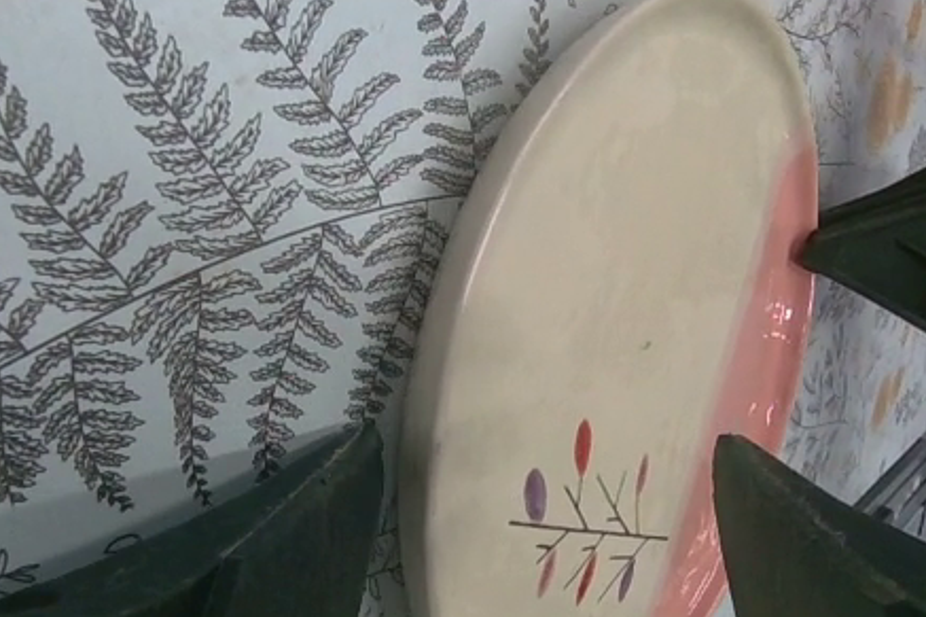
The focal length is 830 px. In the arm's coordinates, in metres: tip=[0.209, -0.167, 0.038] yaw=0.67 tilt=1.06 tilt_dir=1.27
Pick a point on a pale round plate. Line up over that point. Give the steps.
Pale round plate: at (619, 314)
Where the gripper would land: (452, 420)
Gap right in the picture ≈ 0.066 m
Gap up in the picture ≈ 0.003 m
Picture right, in the arm's axes = (cos(yaw), sin(yaw)) = (cos(0.67), sin(0.67)) = (0.784, 0.621)
Picture up, in the arm's axes = (-sin(yaw), cos(yaw)) = (-0.621, 0.784)
Move = gap right × picture right + gap up × picture up = 0.066 × (0.784, 0.621) + 0.003 × (-0.621, 0.784) = (0.050, 0.043) m
New position = tip + move = (0.209, -0.167) + (0.050, 0.043) = (0.259, -0.124) m
Distance to move = √(0.050² + 0.043²) = 0.066 m
Lined up before the move (within 0.02 m)? 0.066 ≥ 0.02, so no
